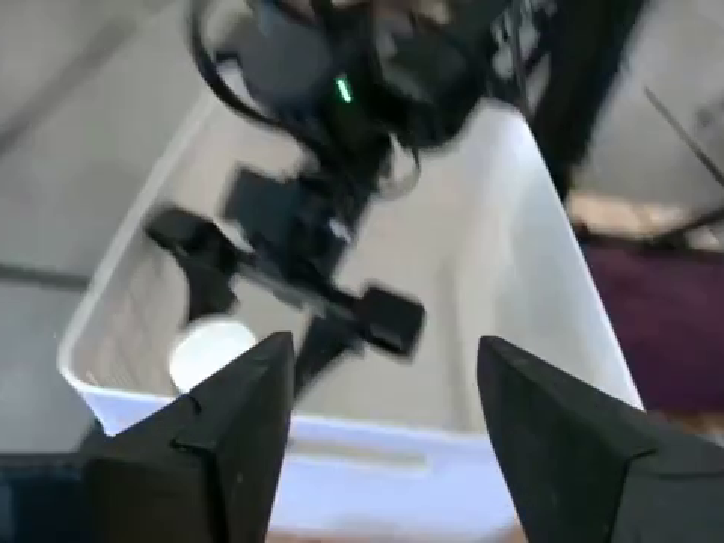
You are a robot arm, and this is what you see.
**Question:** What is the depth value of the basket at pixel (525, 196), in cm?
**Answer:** 45.0 cm from the camera.

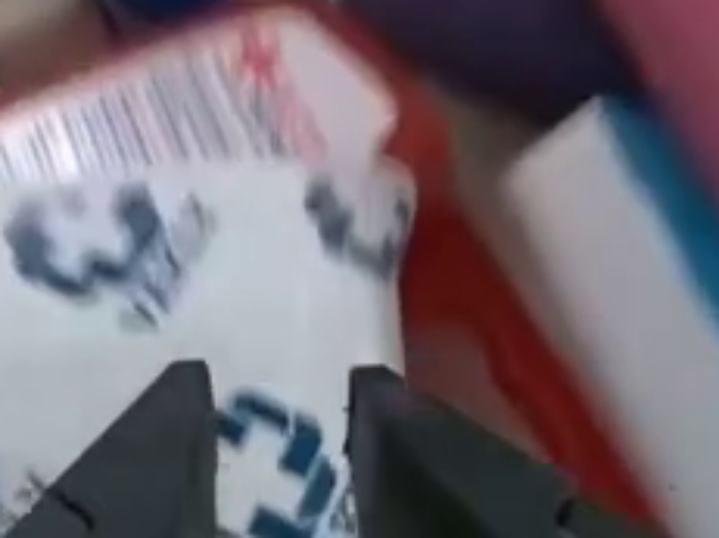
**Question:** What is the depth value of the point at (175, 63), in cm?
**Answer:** 21.2 cm from the camera.

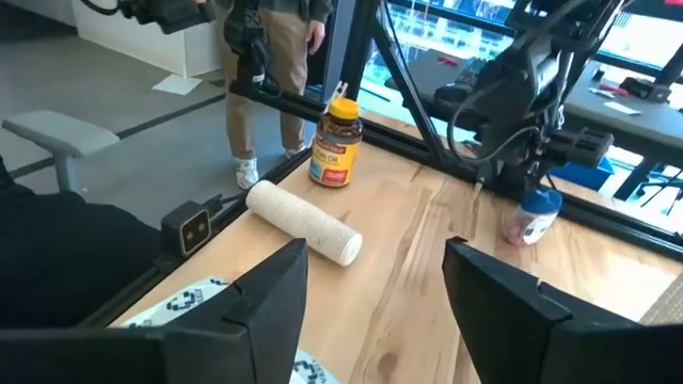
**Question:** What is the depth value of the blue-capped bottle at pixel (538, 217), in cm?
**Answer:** 50.8 cm from the camera.

